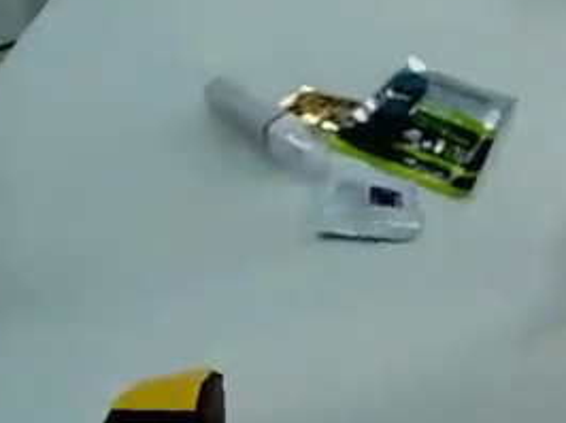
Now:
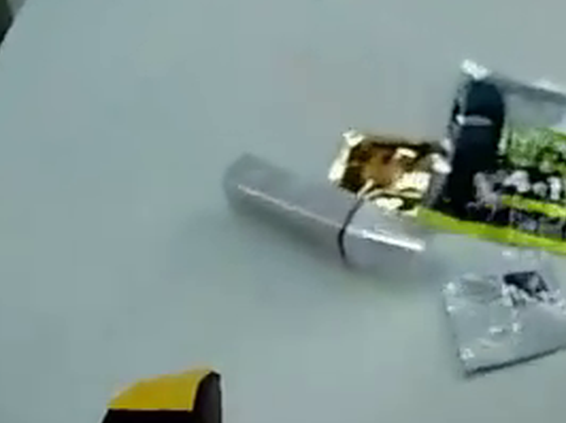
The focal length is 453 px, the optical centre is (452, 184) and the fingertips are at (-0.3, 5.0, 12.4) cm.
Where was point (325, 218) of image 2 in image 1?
[257, 118]
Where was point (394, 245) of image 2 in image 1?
[297, 145]
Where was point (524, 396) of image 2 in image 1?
[354, 261]
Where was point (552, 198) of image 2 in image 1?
[434, 152]
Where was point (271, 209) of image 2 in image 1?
[229, 109]
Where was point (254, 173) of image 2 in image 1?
[221, 85]
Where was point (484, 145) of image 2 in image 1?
[398, 112]
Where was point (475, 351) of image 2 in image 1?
[328, 224]
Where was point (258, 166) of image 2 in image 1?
[225, 83]
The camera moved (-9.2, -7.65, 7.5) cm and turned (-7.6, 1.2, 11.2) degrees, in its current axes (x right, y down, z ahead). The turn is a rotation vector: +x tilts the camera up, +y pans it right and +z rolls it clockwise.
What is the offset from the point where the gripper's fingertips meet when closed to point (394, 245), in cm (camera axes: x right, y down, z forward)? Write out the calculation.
Match in image 1: (297, 145)
Lens distortion: small
Corrected for the turn = (297, 145) rotated by (7.6, -1.2, -11.2) degrees = (273, 116)
Disparity in y = 116 - 245 = -129 px
Pixels from centre = 116 - 184 = -68 px
Depth = (focal length * move down - pixels from centre * move ahead) / disparity = (453 * (-7.65) - (-68) * 7.5) / (-129) = (-3465.45 - (-510)) / (-129) = -2955.45 / (-129) = 22.9 cm
Right of the camera = (x - centre x) * depth / focal length = (394 - 452) * 22.9 / 453 = -2.9 cm
Down from the camera = (y - centre y) * depth / focal length = (245 - 184) * 22.9 / 453 = 3.1 cm
Offset = (right, down, depth) - fingertips = (-2.9, 3.1, 22.9) - (-0.3, 5.0, 12.4) = (-2.6, -1.9, 10.5) cm
Is that point where the fingertips would close? no
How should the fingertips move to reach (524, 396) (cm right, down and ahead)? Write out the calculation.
Match in image 1: (354, 261)
Lens distortion: too large to triangulate
Depth by eye ≈ 19.3 cm
Right of the camera ≈ 3.3 cm
Down from the camera ≈ 9.9 cm
Offset = (right, down, depth) - fingertips = (3.3, 9.9, 19.3) - (-0.3, 5.0, 12.4) = (3.6, 4.9, 6.9) cm
Is that point where the fingertips would close? no
